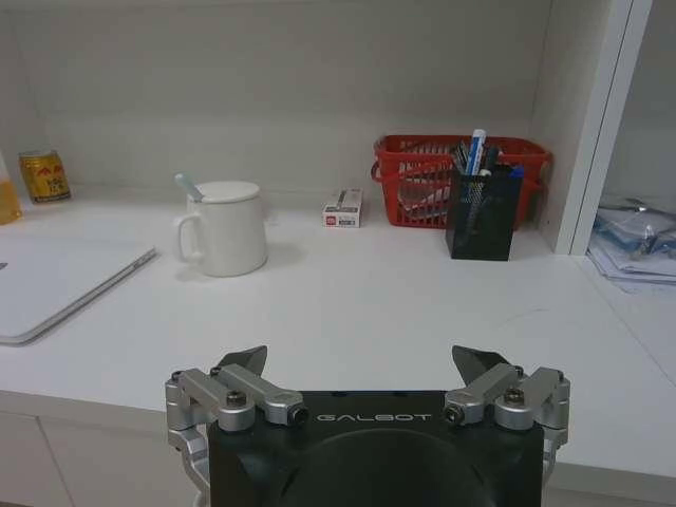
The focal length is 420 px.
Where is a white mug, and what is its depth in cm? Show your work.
Location: (226, 227)
Edge pixels: (221, 181), (221, 277)
Size in pixels = 277 − 181 = 96 px
Physical size ≈ 11.8 cm
Depth = focal length × physical size ÷ size in pixels = 420 × 11.8 ÷ 96 = 51.6 cm
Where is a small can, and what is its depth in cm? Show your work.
Location: (43, 174)
Edge pixels: (37, 152), (50, 202)
Size in pixels = √((50 − 37)² + (202 − 152)²) = 52 px
Physical size ≈ 9.0 cm
Depth = focal length × physical size ÷ size in pixels = 420 × 9.0 ÷ 52 = 72.7 cm
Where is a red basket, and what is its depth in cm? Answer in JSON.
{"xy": [421, 179], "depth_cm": 59.5}
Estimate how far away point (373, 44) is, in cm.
69.5
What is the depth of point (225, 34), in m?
0.73
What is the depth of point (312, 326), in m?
0.40
